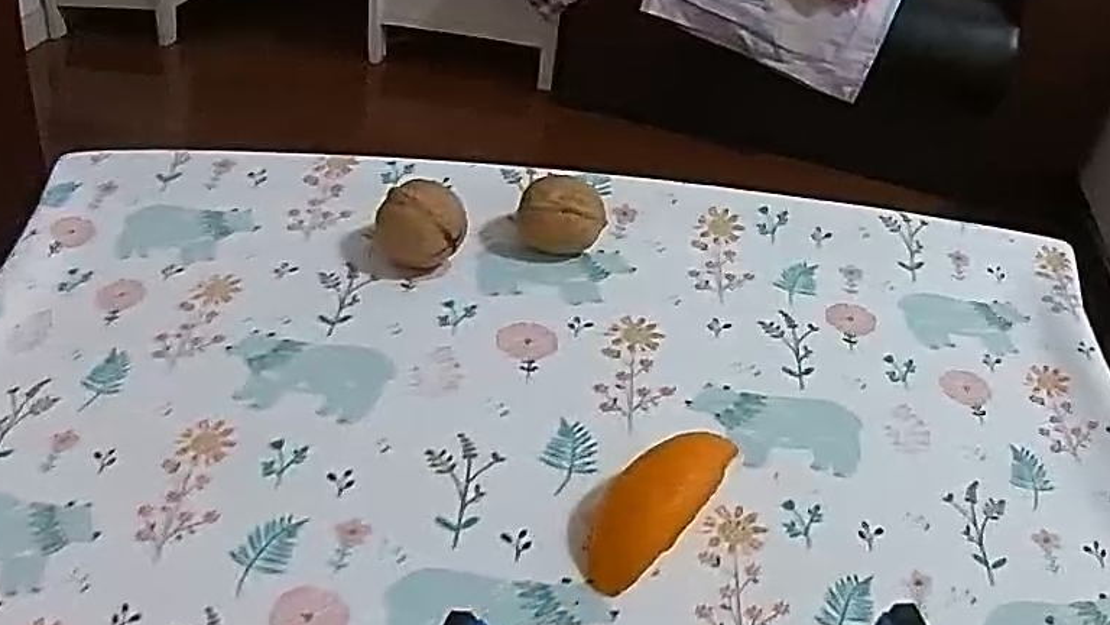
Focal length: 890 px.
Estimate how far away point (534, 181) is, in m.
0.362
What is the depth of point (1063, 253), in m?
0.438
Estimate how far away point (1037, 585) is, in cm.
29.0
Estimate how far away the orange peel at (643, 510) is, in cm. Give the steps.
Actual span ≈ 5.9 cm
Opposite edges: (590, 578), (707, 431)
Apparent span = √((707 − 590)² + (578 − 431)²) = 188 px
Distance = focal length × actual span / apparent span = 890 × 5.9 / 188 = 27.9 cm
